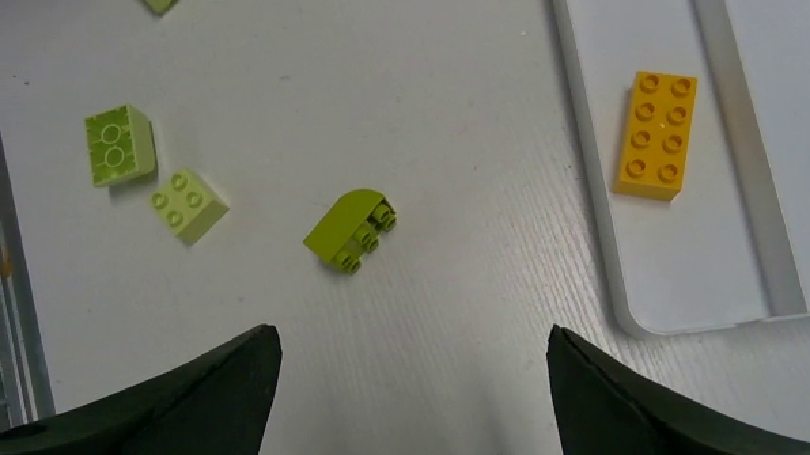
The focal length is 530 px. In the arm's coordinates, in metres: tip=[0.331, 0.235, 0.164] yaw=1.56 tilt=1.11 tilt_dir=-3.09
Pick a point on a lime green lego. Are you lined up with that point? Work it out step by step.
Lime green lego: pixel (360, 215)
Where the gripper would land, going straight down: (456, 369)
Offset right in the image ≈ -0.048 m
Offset up in the image ≈ 0.079 m
Image right, in the arm's axes = (cos(yaw), sin(yaw)) = (cos(1.56), sin(1.56)) = (0.011, 1.000)
Image up, in the arm's axes = (-sin(yaw), cos(yaw)) = (-1.000, 0.011)
Move = offset right × image right + offset up × image up = -0.048 × (0.011, 1.000) + 0.079 × (-1.000, 0.011) = (-0.080, -0.047) m
New position = tip + move = (0.331, 0.235) + (-0.080, -0.047) = (0.251, 0.188) m
Distance to move = √((-0.080)² + (-0.047)²) = 0.093 m
Lined up (within 0.02 m)? 0.093 ≥ 0.02, so no
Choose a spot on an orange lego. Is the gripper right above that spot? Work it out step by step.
Orange lego: pixel (662, 97)
Where the gripper would land, going straight down: (456, 369)
Offset right in the image ≈ 0.112 m
Offset up in the image ≈ 0.141 m
Image right, in the arm's axes = (cos(yaw), sin(yaw)) = (cos(1.56), sin(1.56)) = (0.011, 1.000)
Image up, in the arm's axes = (-sin(yaw), cos(yaw)) = (-1.000, 0.011)
Move = offset right × image right + offset up × image up = 0.112 × (0.011, 1.000) + 0.141 × (-1.000, 0.011) = (-0.140, 0.114) m
New position = tip + move = (0.331, 0.235) + (-0.140, 0.114) = (0.191, 0.349) m
Distance to move = √((-0.140)² + 0.114²) = 0.181 m
Lined up (within 0.02 m)? 0.181 ≥ 0.02, so no
